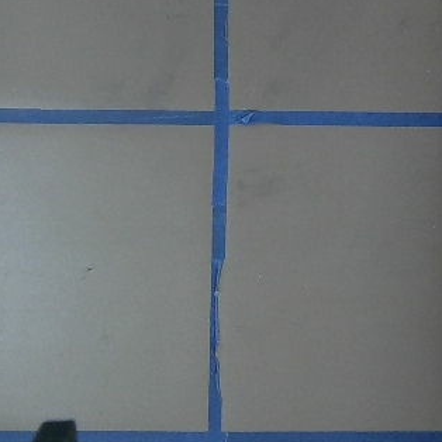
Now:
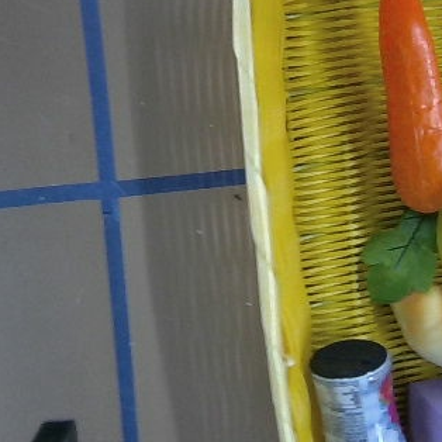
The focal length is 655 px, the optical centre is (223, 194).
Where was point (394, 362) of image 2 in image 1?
out of view
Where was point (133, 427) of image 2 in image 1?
out of view
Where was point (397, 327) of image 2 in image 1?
out of view
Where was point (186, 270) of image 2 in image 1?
out of view
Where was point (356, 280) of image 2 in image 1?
out of view
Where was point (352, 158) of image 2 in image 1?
out of view
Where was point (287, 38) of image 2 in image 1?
out of view
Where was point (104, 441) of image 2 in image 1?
out of view
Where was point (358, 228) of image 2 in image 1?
out of view
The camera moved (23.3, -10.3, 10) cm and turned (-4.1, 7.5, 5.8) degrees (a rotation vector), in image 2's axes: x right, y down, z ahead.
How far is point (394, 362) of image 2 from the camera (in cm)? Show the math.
In image 1: out of view, so can't triangulate
Depth ≈ 42.2 cm
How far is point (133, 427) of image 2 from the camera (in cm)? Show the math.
In image 1: out of view, so can't triangulate
Depth ≈ 41.8 cm
